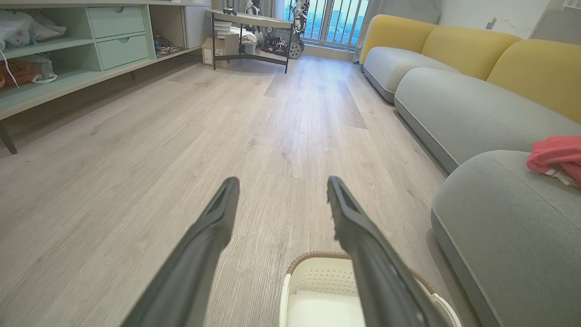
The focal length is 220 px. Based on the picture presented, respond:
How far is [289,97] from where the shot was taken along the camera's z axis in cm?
171.1

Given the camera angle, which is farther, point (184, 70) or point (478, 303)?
point (184, 70)

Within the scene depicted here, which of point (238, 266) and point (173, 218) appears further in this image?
point (173, 218)

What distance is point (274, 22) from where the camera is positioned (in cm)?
192.9

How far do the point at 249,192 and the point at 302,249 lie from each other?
0.283 m

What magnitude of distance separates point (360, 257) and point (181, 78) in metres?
2.022

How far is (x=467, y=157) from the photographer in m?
0.884

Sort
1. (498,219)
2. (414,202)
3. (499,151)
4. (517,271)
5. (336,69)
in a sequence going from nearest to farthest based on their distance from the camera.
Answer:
(517,271) → (498,219) → (499,151) → (414,202) → (336,69)

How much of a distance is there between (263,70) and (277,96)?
76.5 centimetres

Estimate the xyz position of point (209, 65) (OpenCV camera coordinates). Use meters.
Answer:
(-0.768, -0.890, 2.162)

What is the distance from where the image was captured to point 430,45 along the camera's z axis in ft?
7.720

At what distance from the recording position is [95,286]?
1.602 ft

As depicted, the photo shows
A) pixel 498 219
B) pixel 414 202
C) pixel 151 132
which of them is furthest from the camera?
pixel 151 132

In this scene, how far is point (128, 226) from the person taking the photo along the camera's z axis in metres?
0.628

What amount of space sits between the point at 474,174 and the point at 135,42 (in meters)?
1.734

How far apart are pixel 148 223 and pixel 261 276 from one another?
0.371 m

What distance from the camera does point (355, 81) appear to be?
2413 millimetres

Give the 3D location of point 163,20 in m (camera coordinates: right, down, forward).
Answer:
(-1.022, -1.114, 1.770)

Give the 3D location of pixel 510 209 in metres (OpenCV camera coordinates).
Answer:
(0.467, 0.111, 0.442)

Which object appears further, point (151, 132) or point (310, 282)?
point (151, 132)

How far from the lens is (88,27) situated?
988mm

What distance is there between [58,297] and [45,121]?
1.026m

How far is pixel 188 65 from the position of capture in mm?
2101
